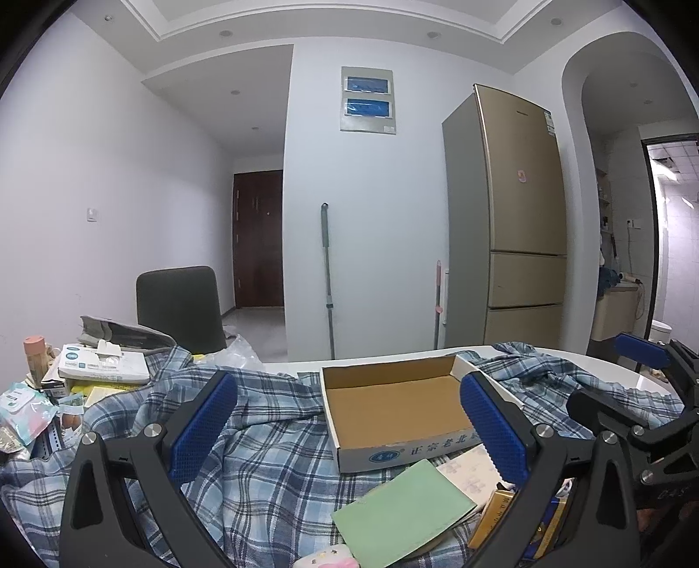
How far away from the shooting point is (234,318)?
3520 millimetres

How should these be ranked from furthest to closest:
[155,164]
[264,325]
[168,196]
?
[264,325], [168,196], [155,164]

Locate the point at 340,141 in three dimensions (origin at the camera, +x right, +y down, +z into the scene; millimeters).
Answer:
(-49, -869, 1348)

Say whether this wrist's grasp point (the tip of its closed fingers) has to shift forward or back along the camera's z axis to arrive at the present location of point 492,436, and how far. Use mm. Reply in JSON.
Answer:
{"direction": "back", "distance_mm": 55}

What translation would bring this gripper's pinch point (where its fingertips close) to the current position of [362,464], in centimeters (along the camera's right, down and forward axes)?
(1.4, 13.6, 10.1)

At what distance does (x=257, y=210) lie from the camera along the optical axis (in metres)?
3.81

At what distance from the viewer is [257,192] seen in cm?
376.9

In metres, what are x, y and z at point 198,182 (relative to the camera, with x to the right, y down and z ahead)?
(-1.738, -1.301, 2.552)

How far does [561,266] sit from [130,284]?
2.75 meters

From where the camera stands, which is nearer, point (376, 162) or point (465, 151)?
point (465, 151)

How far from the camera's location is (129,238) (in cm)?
147.0

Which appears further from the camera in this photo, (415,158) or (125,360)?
(415,158)

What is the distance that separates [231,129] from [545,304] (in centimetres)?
352.9

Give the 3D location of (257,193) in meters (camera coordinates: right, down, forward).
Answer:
(-1.414, -1.564, 3.774)

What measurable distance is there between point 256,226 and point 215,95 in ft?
7.43

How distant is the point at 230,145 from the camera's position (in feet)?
10.16

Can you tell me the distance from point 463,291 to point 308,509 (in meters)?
1.32

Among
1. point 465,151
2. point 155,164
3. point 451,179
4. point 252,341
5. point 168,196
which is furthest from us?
point 252,341

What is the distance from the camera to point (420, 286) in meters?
1.52

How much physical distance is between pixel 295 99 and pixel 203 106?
57.42 inches

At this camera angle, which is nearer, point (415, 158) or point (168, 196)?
point (415, 158)

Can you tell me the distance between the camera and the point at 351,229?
4.715ft

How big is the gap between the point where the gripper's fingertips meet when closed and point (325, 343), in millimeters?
1421

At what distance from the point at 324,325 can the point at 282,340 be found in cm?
147.9

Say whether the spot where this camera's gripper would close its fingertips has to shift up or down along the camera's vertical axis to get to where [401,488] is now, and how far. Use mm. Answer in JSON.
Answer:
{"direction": "down", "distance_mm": 123}

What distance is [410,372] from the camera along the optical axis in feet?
1.40

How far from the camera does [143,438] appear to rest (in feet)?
0.18
